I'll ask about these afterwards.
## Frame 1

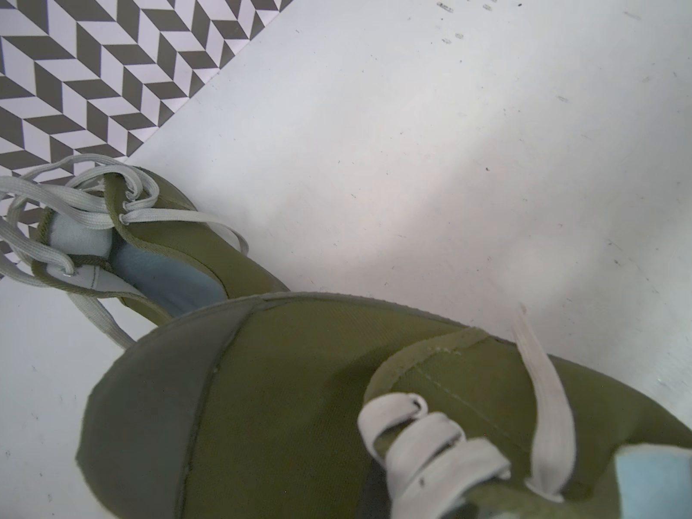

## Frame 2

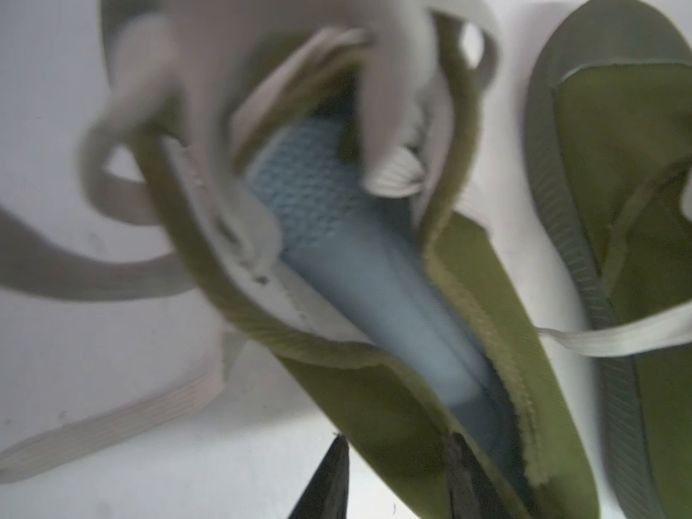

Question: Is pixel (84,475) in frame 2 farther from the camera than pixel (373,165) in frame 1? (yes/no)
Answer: no

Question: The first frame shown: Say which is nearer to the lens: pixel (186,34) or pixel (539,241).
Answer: pixel (539,241)

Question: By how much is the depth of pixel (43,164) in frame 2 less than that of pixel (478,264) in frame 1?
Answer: 6.8 centimetres

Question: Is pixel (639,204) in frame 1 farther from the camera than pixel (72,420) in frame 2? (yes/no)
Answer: yes

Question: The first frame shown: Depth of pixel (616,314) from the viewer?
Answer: 17.5 centimetres

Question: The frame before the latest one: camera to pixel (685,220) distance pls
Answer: 17.4 centimetres

